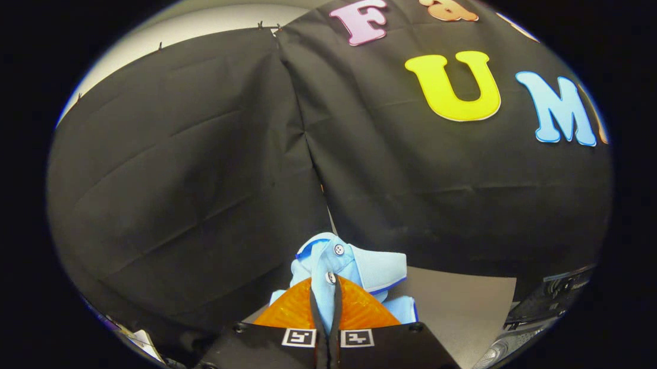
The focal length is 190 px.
- What's the distance from my viewpoint to pixel (195, 194) in centimeters? Digits only.
= 54.1
- How much distance lies between pixel (459, 93) and pixel (195, 276), point to point in centimeters? Digits only.
= 119.1
- Is pixel (444, 167) farther from the camera than pixel (305, 325)? (yes/no)
= Yes
- How far apart, point to point, are pixel (434, 172) and pixel (170, 216) in centimeters? Digits only.
= 93.3
- How far into the scene is pixel (195, 276), counting from the camera in centimeters? Digits only.
= 51.2
